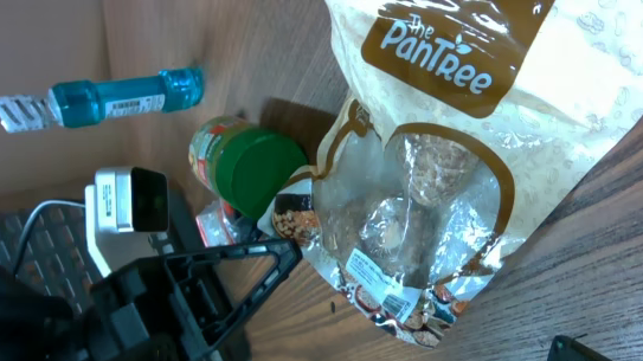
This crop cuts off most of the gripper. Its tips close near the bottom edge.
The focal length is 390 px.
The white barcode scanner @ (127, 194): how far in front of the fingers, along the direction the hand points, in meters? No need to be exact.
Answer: 0.14 meters
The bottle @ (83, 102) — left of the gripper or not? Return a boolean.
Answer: true
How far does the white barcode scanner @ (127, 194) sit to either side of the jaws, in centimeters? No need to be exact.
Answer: left by 14 centimeters
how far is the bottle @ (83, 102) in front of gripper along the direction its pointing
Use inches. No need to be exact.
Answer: 12 inches
